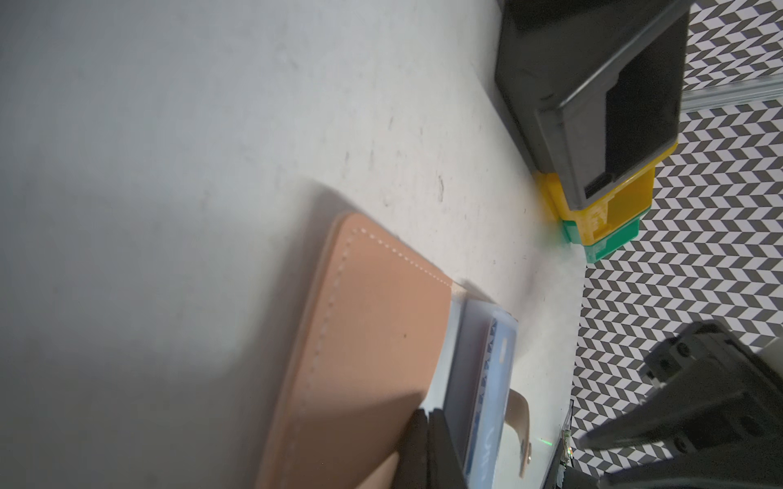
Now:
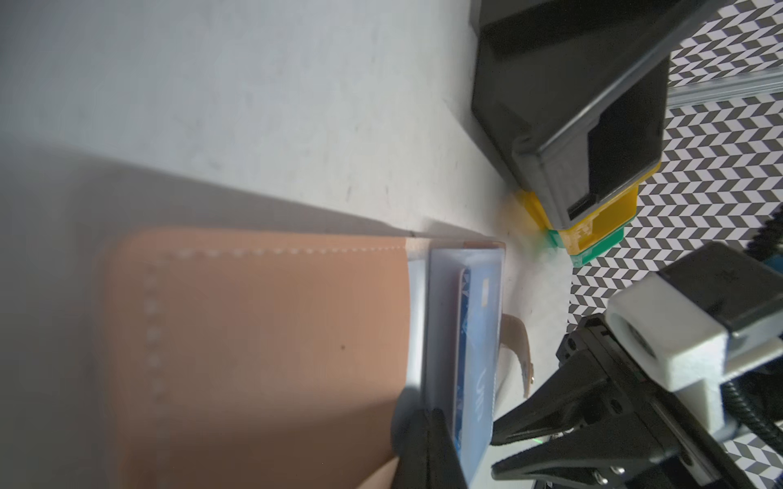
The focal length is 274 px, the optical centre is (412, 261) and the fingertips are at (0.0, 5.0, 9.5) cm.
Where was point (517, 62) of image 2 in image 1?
[539, 32]
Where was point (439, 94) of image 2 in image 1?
[467, 57]
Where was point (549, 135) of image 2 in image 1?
[569, 92]
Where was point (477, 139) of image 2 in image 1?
[499, 108]
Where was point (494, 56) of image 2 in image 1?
[516, 29]
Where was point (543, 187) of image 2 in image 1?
[561, 153]
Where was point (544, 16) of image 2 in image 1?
out of view
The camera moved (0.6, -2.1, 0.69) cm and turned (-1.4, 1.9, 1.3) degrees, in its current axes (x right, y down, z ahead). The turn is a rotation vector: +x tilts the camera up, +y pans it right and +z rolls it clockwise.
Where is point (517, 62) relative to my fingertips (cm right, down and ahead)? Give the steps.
Match in image 1: (539, 32)
Lens distortion: small
With the camera's turn undone = (539, 32) rotated by (1.4, -1.9, -1.3) degrees = (525, 21)
Disparity in y = 21 - 62 = -41 px
Pixels from centre = 21 - 261 = -240 px
Depth = (focal length * move down - pixels from centre * move ahead) / disparity = (274 * (-2.1) - (-240) * 0.69) / (-41) = (-575.4 - (-165.6)) / (-41) = -409.8 / (-41) = 10.0 cm
Right of the camera: about 3.8 cm
Down from the camera: about -6.8 cm
From the fingertips = (right, down, depth) - fingertips = (3.8, -6.8, 10.0) - (0.0, 5.0, 9.5) = (3.8, -11.8, 0.5) cm
Between the fingers? no
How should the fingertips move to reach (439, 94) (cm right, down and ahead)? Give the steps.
Match in image 1: (467, 57)
Lens distortion: small
With the camera's turn undone = (467, 57) rotated by (1.4, -1.9, -1.3) degrees = (454, 47)
Disparity in y = 47 - 94 = -47 px
Pixels from centre = 47 - 261 = -214 px
Depth = (focal length * move down - pixels from centre * move ahead) / disparity = (274 * (-2.1) - (-214) * 0.69) / (-47) = (-575.4 - (-147.66)) / (-47) = -427.74 / (-47) = 9.1 cm
Right of the camera: about 0.9 cm
Down from the camera: about -5.2 cm
From the fingertips = (right, down, depth) - fingertips = (0.9, -5.2, 9.1) - (0.0, 5.0, 9.5) = (0.9, -10.2, -0.4) cm
Between the fingers? no
